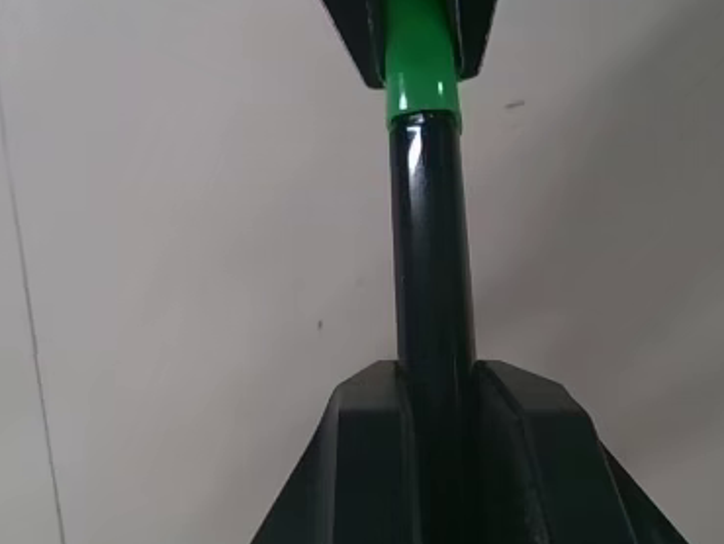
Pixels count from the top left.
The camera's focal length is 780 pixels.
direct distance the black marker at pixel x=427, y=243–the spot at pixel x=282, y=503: 1.6 inches.
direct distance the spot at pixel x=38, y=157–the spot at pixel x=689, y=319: 12.9 inches.
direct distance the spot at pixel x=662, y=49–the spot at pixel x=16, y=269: 11.5 inches.
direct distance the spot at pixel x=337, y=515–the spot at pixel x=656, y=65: 5.9 inches.
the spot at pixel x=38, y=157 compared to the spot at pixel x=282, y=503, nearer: The spot at pixel x=282, y=503.
